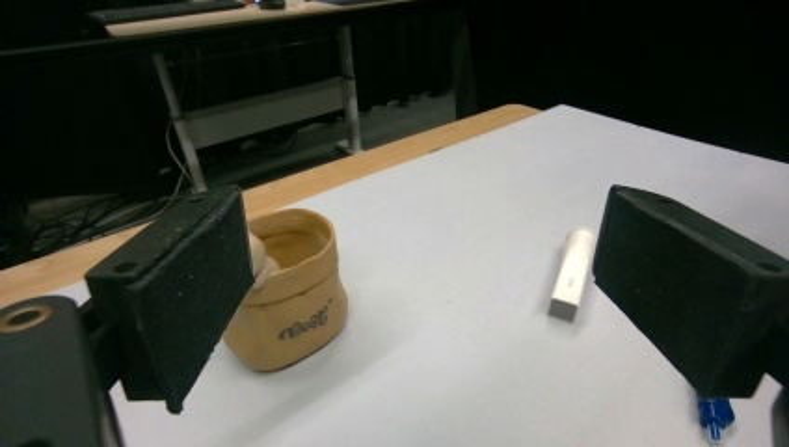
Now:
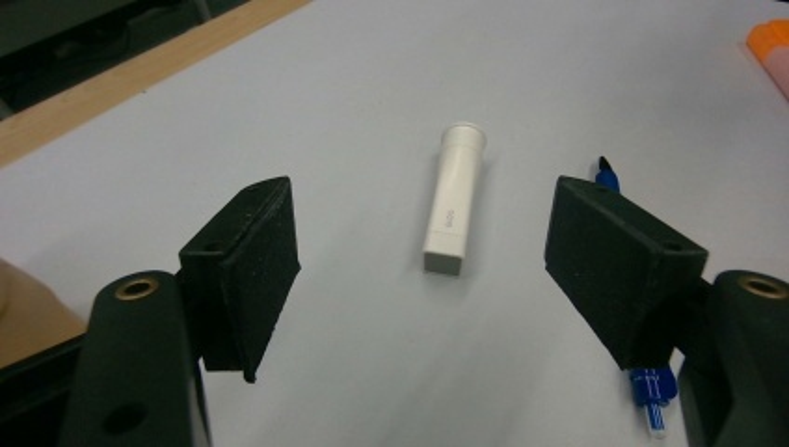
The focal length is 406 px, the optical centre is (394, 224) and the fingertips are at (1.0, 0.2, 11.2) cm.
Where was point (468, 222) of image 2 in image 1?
[583, 287]
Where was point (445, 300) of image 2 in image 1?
[561, 335]
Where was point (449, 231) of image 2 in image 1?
[569, 290]
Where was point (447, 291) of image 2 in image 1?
[562, 330]
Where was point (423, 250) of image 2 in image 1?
[550, 298]
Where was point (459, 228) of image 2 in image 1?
[577, 288]
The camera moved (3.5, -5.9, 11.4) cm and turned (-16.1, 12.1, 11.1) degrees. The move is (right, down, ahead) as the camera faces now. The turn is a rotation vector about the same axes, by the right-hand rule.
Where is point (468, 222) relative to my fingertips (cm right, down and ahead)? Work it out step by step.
Match in image 1: (583, 287)
Lens distortion: small
Corrected for the turn = (583, 287) rotated by (16.1, -12.1, -11.1) degrees = (485, 145)
Disparity in y = 145 - 222 = -77 px
Pixels from centre = 145 - 224 = -79 px
Depth = (focal length * move down - pixels from centre * move ahead) / disparity = (406 * (-5.9) - (-79) * 11.4) / (-77) = (-2395.4 - (-900.6)) / (-77) = -1494.8 / (-77) = 19.4 cm
Right of the camera = (x - centre x) * depth / focal length = (468 - 394) * 19.4 / 406 = 3.5 cm
Down from the camera = (y - centre y) * depth / focal length = (222 - 224) * 19.4 / 406 = -0.1 cm
Offset = (right, down, depth) - fingertips = (3.5, -0.1, 19.4) - (1.0, 0.2, 11.2) = (2.5, -0.3, 8.2) cm
Is that point where the fingertips would close? no
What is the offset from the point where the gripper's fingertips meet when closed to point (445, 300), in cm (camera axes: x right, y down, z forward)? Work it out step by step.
Match in image 1: (561, 335)
Lens distortion: small
Corrected for the turn = (561, 335) rotated by (16.1, -12.1, -11.1) degrees = (470, 192)
Disparity in y = 192 - 300 = -108 px
Pixels from centre = 192 - 224 = -32 px
Depth = (focal length * move down - pixels from centre * move ahead) / disparity = (406 * (-5.9) - (-32) * 11.4) / (-108) = (-2395.4 - (-364.8)) / (-108) = -2030.6 / (-108) = 18.8 cm
Right of the camera = (x - centre x) * depth / focal length = (445 - 394) * 18.8 / 406 = 2.4 cm
Down from the camera = (y - centre y) * depth / focal length = (300 - 224) * 18.8 / 406 = 3.5 cm
Offset = (right, down, depth) - fingertips = (2.4, 3.5, 18.8) - (1.0, 0.2, 11.2) = (1.4, 3.3, 7.6) cm
Is that point where the fingertips would close? no
